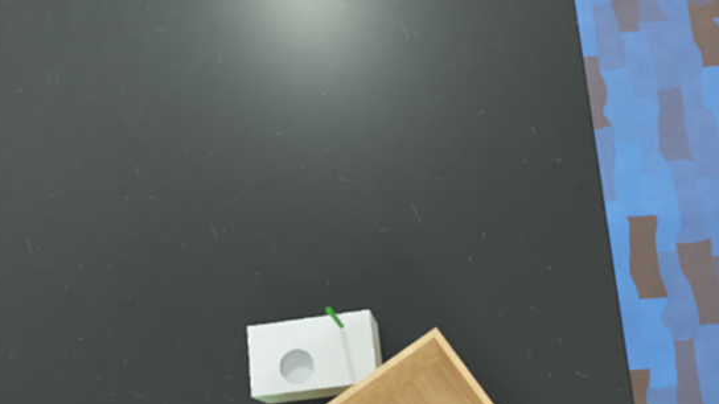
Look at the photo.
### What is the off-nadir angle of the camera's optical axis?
23°

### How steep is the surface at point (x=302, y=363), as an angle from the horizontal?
0°

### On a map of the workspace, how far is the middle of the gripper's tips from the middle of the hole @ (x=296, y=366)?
5 inches

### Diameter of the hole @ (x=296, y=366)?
1 inch

